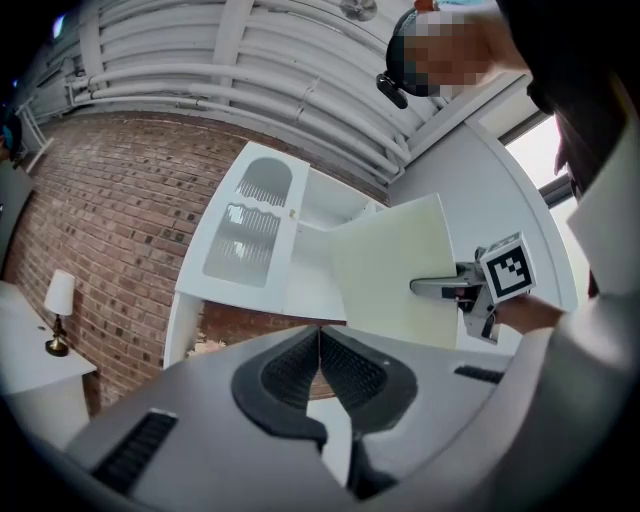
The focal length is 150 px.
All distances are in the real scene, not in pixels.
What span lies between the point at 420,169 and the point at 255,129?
71.08 inches

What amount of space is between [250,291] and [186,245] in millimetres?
613

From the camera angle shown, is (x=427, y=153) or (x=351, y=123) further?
(x=427, y=153)

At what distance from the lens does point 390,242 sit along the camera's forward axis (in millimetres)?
251

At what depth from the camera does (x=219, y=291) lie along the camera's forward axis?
375mm

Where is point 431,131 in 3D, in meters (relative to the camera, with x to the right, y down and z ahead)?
(1.152, -1.278, 1.092)

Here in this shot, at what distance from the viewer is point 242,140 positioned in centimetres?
105.1

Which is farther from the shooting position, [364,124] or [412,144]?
[412,144]

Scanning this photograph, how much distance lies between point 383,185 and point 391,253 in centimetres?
197.0

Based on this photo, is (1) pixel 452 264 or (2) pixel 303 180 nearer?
(1) pixel 452 264

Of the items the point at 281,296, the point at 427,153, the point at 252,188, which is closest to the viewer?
the point at 281,296

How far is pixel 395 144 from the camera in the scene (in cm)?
116.7

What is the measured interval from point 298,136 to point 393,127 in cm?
112.3

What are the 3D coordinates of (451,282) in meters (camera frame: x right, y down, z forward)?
(0.191, 0.041, 0.178)

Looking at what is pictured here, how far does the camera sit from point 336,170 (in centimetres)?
148.4

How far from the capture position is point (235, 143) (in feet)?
3.309

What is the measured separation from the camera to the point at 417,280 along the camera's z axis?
22.2 centimetres

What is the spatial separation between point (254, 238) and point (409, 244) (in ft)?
1.450

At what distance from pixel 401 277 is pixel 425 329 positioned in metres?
0.105

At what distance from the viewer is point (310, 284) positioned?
794 millimetres

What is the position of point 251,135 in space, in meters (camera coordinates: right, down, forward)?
(-0.640, -1.103, 1.114)

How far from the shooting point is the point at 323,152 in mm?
1416

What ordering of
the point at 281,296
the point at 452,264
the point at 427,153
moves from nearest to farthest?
the point at 452,264, the point at 281,296, the point at 427,153
